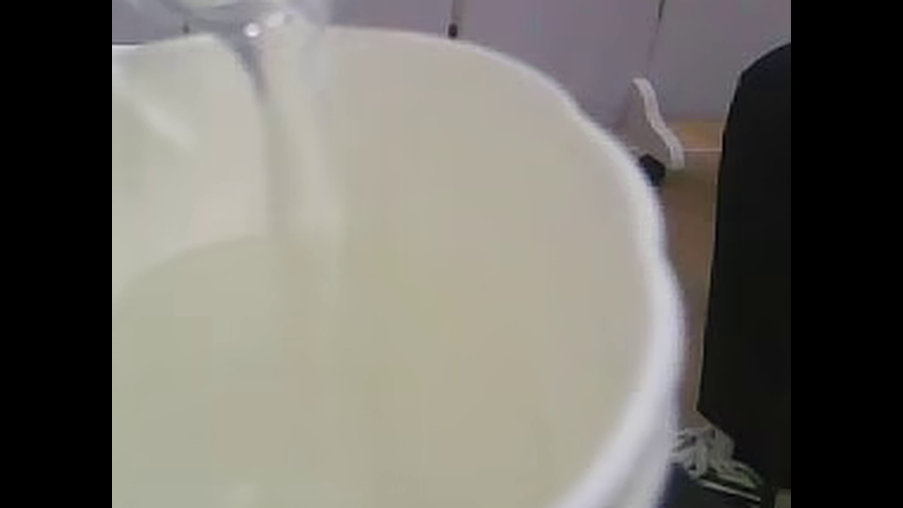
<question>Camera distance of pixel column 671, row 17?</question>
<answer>The estimated depth of pixel column 671, row 17 from the camera is 6.6 ft.</answer>
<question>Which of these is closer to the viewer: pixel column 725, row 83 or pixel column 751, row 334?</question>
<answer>Between pixel column 725, row 83 and pixel column 751, row 334, the one closer to the camera is pixel column 751, row 334.</answer>
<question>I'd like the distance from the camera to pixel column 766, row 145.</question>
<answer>In this image, the depth of pixel column 766, row 145 is roughly 3.5 ft.</answer>
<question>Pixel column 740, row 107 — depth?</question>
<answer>The distance from the camera to pixel column 740, row 107 is 3.6 ft.</answer>
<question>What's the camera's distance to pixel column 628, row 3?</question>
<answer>The depth at pixel column 628, row 3 is 6.5 ft.</answer>
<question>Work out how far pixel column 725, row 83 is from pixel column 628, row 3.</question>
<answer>Straight-line distance, pixel column 725, row 83 to pixel column 628, row 3: 0.8 ft.</answer>
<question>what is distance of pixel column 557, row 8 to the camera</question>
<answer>The depth of pixel column 557, row 8 is 6.3 ft.</answer>
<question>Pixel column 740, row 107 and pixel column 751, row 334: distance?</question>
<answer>The 3D distance between pixel column 740, row 107 and pixel column 751, row 334 comes to 0.8 ft.</answer>
